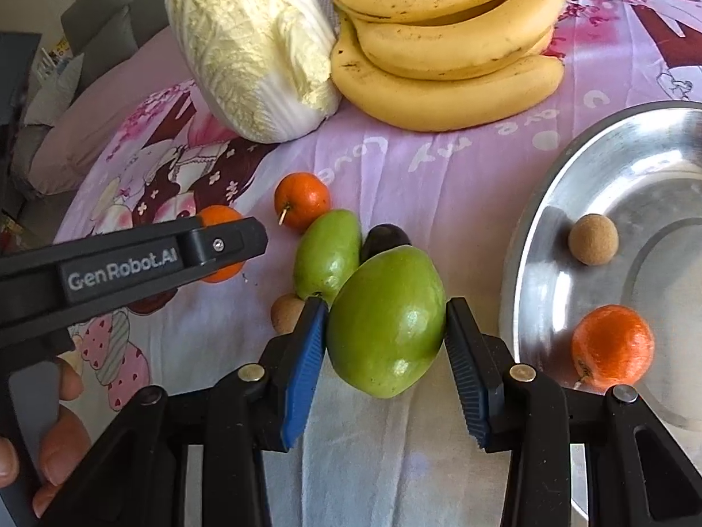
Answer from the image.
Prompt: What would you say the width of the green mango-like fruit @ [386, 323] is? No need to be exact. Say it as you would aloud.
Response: four centimetres

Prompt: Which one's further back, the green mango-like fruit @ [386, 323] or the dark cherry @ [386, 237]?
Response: the dark cherry

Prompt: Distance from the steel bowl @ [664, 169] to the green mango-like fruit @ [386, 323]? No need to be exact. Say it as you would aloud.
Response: eighteen centimetres

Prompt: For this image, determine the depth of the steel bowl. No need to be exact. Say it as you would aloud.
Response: sixteen centimetres

